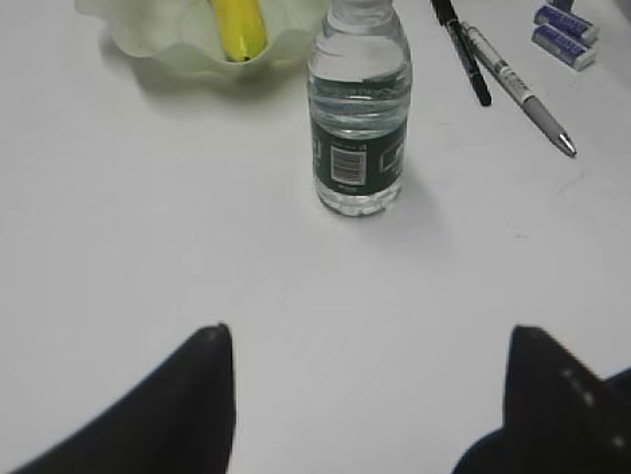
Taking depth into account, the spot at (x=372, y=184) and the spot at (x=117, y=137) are 19.3 centimetres apart.
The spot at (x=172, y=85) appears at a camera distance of 50.0 centimetres.
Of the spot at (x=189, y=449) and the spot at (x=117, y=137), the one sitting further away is the spot at (x=117, y=137).
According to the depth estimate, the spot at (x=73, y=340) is 38.4 centimetres from the camera.
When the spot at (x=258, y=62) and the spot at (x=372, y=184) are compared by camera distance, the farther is the spot at (x=258, y=62).
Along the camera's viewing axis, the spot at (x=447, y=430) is 34.6 centimetres out.
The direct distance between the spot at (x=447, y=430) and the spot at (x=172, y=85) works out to 31.8 centimetres.
